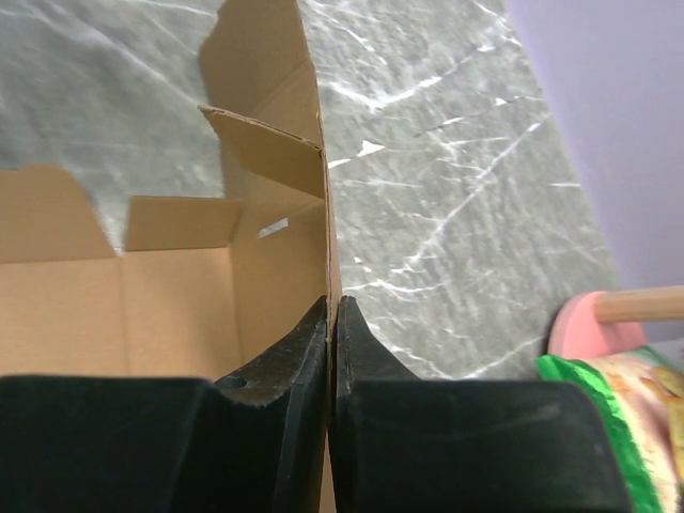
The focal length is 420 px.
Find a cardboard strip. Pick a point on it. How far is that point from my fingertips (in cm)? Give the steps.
Where the fingertips would meet: pixel (334, 306), depth ≈ 14.9 cm
Cardboard strip: pixel (162, 223), depth ≈ 21.6 cm
Forward = object depth - fingertip depth = 21.6 - 14.9 = 6.7 cm
Right of the fingertips ≈ -9.1 cm
Down from the fingertips ≈ -3.4 cm
Straight-line distance = √(forward² + right² + down²) = √(6.7² + (-9.1)² + (-3.4)²) = 11.8 cm
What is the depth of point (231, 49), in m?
0.237
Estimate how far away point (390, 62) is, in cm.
35.7
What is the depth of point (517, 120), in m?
0.449
